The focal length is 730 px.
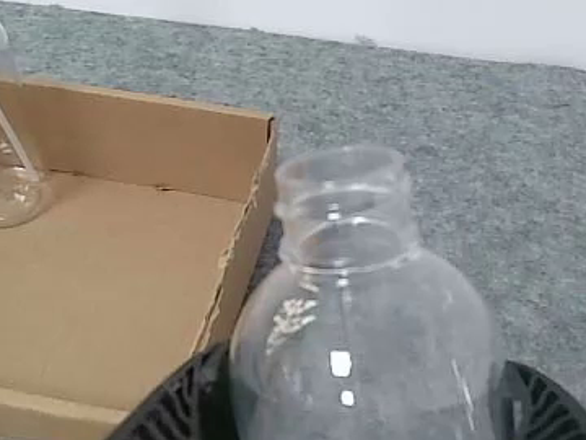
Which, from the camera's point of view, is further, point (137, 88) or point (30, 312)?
point (137, 88)

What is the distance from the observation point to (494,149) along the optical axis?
402 mm

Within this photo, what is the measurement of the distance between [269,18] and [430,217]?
0.193 m

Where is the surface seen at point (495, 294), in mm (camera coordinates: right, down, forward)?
(93, 34, 329)

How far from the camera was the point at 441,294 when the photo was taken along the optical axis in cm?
11.4

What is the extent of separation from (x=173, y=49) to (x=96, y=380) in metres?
0.237

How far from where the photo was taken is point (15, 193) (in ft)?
1.160

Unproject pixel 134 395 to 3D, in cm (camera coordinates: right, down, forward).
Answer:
(-6.0, 6.7, 29.0)

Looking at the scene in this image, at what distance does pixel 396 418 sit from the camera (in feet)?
0.364

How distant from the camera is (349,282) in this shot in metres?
0.114

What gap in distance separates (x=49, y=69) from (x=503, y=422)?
15.73 inches

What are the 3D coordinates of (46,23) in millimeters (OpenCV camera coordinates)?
(-154, -124, 487)

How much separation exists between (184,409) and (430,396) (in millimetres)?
37

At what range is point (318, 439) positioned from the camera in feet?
0.371

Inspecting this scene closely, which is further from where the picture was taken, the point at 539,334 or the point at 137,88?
the point at 137,88

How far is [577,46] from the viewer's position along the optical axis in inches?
17.77

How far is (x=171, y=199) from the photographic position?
368 mm

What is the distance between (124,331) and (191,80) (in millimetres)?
182

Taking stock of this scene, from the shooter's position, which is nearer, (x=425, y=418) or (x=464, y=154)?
(x=425, y=418)

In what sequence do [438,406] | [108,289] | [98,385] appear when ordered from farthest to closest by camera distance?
[108,289] → [98,385] → [438,406]

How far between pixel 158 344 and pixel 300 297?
0.203 metres

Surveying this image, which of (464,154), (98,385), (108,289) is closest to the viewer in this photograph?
(98,385)

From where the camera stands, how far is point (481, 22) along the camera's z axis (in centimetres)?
45.2
